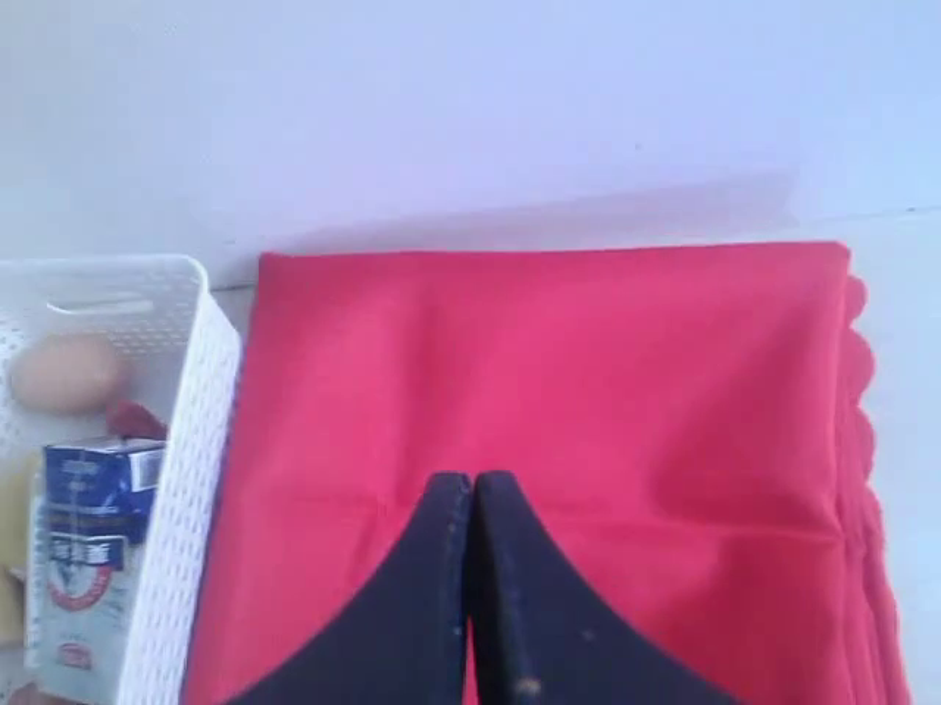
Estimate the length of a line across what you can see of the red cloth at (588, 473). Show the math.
Real span ≈ 27.9 cm
Edge pixels: (225, 473), (871, 473)
Span in pixels = 871 - 225 = 646 px
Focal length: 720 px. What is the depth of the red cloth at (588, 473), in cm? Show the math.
Distance = focal length · real span / span in pixels = 720 · 27.9 / 646 = 31.1 cm
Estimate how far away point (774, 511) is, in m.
0.298
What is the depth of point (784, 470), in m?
0.299
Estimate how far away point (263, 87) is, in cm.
26.8
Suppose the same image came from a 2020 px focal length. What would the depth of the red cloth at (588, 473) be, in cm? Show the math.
Distance = focal length · real span / span in pixels = 2020 · 27.9 / 646 = 87.2 cm
